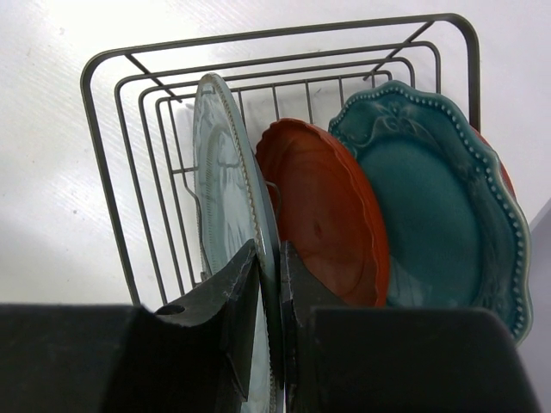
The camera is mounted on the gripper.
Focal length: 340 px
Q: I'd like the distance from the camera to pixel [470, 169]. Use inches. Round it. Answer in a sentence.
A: The z-distance from the camera to pixel [470, 169] is 7 inches.
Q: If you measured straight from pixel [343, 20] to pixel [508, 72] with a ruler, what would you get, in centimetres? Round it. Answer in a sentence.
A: Going straight from pixel [343, 20] to pixel [508, 72] covers 17 centimetres.
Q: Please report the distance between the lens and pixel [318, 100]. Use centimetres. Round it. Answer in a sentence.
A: The range from the camera to pixel [318, 100] is 32 centimetres.
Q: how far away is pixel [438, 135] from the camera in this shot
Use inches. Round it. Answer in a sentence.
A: The distance between the lens and pixel [438, 135] is 8 inches.
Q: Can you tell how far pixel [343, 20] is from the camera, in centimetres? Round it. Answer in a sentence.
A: From the lens, pixel [343, 20] is about 31 centimetres away.
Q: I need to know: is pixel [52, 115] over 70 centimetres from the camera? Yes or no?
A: No.
